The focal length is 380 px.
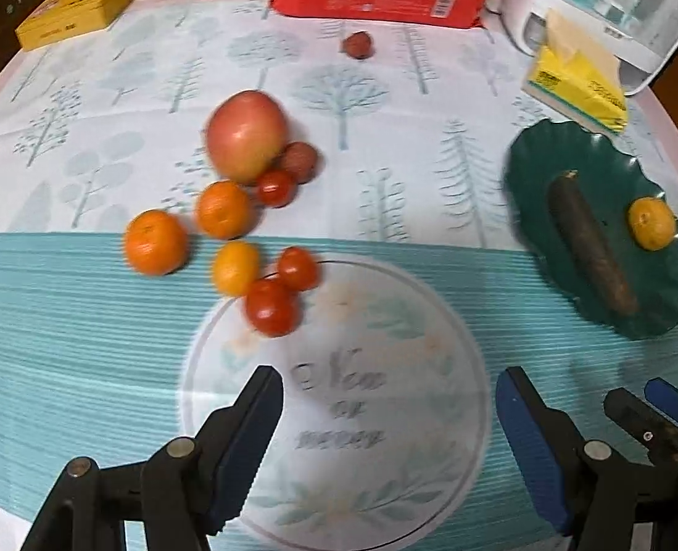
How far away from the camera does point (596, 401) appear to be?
0.782 ft

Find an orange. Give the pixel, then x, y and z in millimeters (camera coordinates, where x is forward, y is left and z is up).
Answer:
(651, 223), at (274, -300, 52)

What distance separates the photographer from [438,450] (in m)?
0.220

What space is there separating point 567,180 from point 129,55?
503 mm

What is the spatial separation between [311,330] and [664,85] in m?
2.407

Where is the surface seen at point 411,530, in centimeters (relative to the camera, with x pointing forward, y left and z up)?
(19.6, -4.1, -16.0)

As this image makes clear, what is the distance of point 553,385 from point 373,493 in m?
0.154

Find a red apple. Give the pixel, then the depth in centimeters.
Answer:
(247, 137), 24.1 centimeters

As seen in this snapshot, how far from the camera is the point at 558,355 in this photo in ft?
0.829

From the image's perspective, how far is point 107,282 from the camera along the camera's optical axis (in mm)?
244

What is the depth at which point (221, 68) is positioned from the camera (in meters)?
0.347

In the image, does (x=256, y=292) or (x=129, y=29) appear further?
(x=129, y=29)

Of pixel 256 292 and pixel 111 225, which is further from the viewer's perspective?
pixel 111 225

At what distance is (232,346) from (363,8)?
42.3 centimetres

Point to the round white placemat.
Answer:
(361, 499)

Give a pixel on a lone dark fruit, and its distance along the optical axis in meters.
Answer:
[358,45], 0.352 meters

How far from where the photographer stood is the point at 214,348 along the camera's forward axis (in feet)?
0.769

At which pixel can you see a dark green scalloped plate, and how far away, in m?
(659, 291), 0.276 m

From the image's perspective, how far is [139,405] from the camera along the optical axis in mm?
213

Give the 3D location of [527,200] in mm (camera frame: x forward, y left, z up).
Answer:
(291, -159, 65)

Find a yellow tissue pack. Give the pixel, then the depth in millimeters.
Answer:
[577,86], 338 millimeters

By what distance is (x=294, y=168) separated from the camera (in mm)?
270
